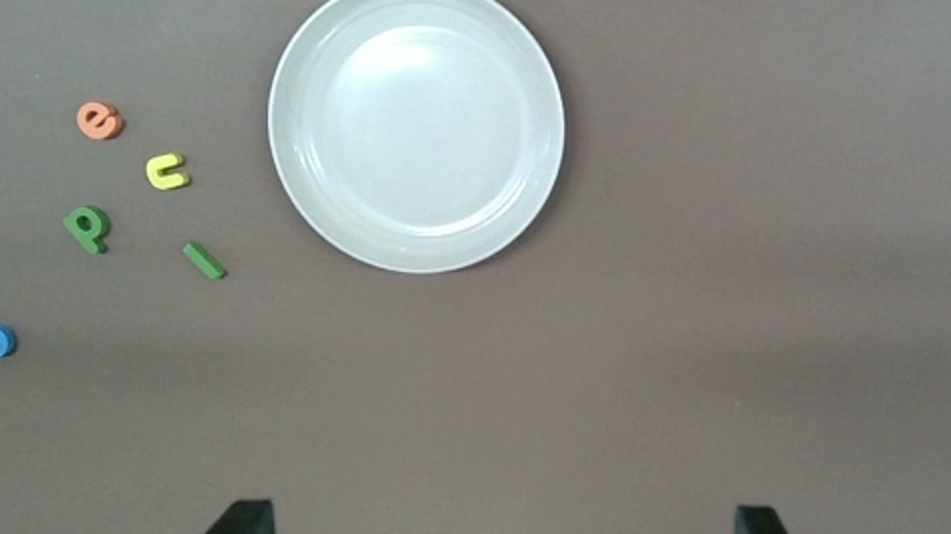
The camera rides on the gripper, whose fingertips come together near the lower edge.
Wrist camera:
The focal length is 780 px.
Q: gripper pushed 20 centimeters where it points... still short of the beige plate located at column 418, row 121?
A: yes
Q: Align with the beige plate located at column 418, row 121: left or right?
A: left
